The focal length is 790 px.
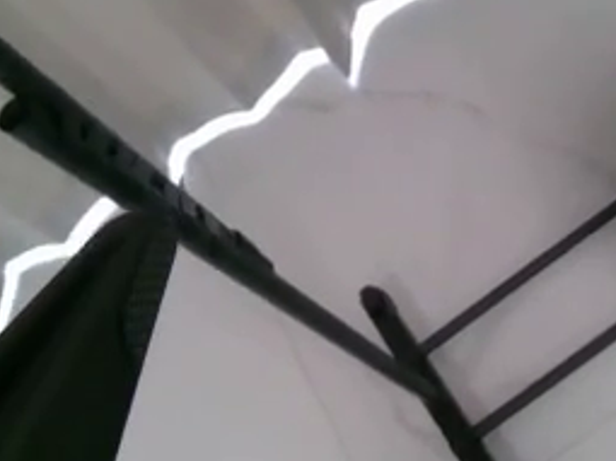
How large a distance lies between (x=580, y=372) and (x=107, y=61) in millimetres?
845

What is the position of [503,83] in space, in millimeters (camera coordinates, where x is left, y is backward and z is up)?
(-316, -1237, 237)

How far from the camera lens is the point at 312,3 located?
131.4 cm

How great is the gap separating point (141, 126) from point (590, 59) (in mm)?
746

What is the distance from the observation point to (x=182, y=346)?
1.29m

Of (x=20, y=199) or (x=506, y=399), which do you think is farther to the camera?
(x=20, y=199)

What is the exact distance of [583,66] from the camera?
118.5 centimetres

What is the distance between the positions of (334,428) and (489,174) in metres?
0.44

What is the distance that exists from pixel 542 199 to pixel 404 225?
0.21m

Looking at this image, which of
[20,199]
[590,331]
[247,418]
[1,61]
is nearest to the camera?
[1,61]

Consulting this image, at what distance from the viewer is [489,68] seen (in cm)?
126.1

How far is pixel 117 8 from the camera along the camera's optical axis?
1203 millimetres

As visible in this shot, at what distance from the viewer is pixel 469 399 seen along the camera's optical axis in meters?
1.04

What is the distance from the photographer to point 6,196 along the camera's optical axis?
1.38m

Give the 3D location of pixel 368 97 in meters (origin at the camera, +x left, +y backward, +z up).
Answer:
(-0.107, -1.348, 0.227)

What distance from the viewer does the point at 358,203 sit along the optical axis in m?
1.26

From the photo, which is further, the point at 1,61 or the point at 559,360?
the point at 559,360

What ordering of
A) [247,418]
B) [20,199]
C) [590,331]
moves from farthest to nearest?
[20,199] > [247,418] > [590,331]

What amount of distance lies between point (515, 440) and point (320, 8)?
0.77 meters

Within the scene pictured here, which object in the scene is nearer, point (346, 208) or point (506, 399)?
point (506, 399)

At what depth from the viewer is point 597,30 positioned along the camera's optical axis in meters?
1.20

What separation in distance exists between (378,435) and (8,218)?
75.0 centimetres

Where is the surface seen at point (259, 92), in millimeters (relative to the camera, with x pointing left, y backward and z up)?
(80, -1423, 244)
